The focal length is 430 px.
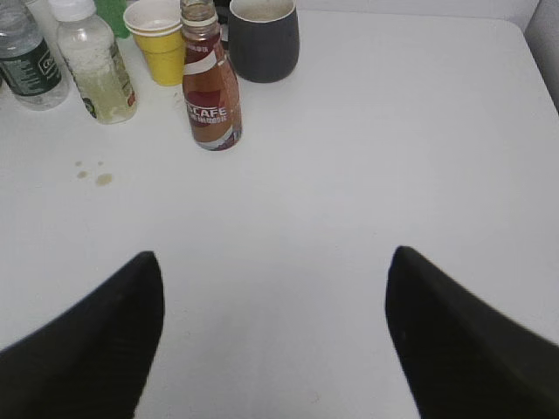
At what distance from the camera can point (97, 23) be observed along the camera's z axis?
0.42 metres

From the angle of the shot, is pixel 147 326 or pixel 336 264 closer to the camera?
pixel 147 326

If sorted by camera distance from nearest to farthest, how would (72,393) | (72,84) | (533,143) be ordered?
(72,393)
(533,143)
(72,84)

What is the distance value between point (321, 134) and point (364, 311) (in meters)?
0.21

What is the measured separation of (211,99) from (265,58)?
0.420 ft

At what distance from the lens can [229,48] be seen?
53.8 cm

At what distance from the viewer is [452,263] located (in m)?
0.38

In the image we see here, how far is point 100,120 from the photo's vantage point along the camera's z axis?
48.8cm

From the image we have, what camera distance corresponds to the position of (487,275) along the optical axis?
374 millimetres

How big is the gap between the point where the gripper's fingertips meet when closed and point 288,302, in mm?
248

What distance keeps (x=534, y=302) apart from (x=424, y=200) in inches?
4.96

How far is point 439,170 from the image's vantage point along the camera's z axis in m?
0.45

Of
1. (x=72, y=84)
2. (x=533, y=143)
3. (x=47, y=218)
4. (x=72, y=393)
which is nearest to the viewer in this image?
(x=72, y=393)

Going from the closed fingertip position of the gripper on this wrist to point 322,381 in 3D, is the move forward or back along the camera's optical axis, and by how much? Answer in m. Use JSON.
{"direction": "forward", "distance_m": 0.202}

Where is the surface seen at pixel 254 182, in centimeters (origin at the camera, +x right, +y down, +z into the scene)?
(-2.7, -1.2, 43.9)

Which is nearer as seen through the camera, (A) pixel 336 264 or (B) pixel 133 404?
(B) pixel 133 404

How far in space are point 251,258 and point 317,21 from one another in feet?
1.30

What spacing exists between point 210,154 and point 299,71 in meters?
0.18

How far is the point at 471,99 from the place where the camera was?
0.51 m

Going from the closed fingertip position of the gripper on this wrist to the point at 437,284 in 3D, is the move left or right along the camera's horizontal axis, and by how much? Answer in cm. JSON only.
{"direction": "right", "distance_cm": 3.6}

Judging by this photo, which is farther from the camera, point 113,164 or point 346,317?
point 113,164

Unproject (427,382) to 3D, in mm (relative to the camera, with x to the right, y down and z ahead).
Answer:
(33, 42, 97)

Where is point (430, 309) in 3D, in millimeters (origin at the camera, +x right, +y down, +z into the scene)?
(32, 25, 94)

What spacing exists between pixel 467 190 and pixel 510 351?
389mm

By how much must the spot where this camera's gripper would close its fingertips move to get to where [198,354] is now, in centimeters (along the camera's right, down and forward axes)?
(-6.3, 10.0, 21.4)

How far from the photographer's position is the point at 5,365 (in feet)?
0.22

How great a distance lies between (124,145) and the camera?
472 millimetres
